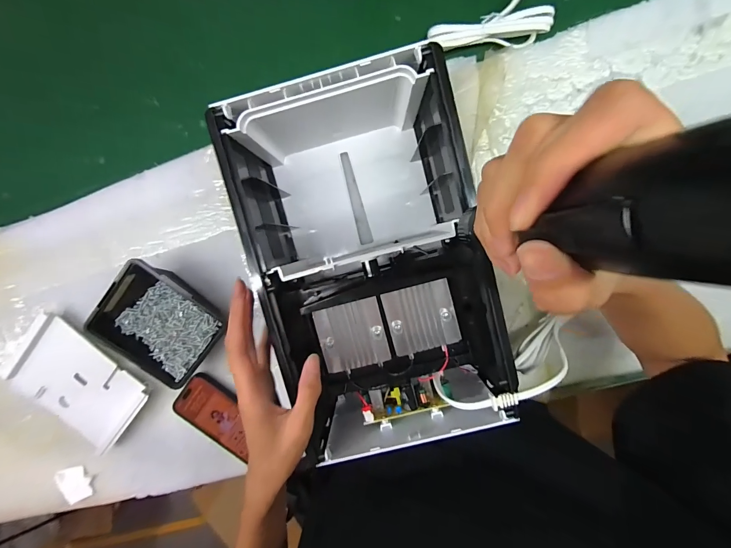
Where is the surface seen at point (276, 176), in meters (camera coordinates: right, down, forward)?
(-0.113, -0.123, 0.415)

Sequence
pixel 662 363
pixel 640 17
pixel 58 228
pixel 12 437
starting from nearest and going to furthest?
pixel 662 363 < pixel 640 17 < pixel 58 228 < pixel 12 437

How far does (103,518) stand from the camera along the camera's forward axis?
2.962 feet

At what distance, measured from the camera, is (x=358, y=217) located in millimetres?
425

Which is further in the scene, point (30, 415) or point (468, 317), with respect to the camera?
point (30, 415)

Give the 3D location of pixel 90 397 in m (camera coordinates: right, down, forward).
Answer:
(-0.390, 0.175, 0.466)

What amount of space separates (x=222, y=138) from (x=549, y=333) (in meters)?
0.391

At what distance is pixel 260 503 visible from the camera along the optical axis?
29.7 centimetres

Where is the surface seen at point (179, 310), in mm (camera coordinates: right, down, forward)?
(-247, 48, 436)

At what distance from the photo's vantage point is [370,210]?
0.422m

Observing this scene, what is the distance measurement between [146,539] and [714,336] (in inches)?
80.82

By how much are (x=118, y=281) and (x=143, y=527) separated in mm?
1667

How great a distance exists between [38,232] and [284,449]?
46.0 cm

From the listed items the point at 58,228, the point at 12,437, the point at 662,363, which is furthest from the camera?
the point at 12,437

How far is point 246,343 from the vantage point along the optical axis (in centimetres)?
28.2

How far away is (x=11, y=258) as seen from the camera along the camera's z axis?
46.5cm

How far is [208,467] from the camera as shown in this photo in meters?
0.481

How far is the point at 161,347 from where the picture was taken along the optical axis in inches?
17.11

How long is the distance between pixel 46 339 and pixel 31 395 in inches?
3.68

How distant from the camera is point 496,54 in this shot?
382 millimetres

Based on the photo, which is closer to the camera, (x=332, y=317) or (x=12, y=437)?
(x=332, y=317)

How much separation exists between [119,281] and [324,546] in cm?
41.0

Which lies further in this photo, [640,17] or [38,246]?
[38,246]
